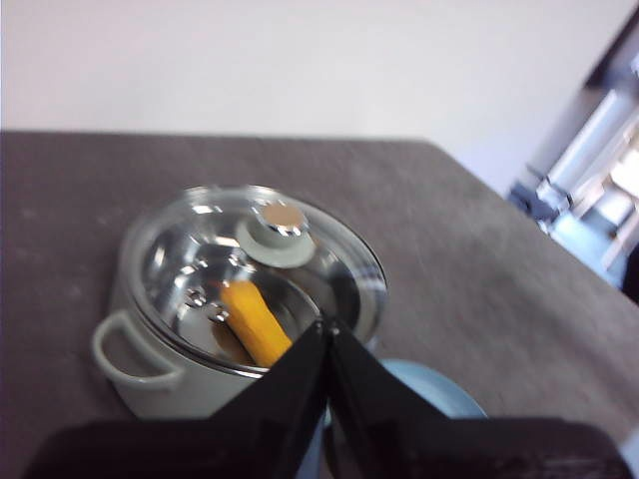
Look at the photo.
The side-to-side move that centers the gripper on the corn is 6.9 centimeters left.
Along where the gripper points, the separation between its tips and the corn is 26.3 centimeters.
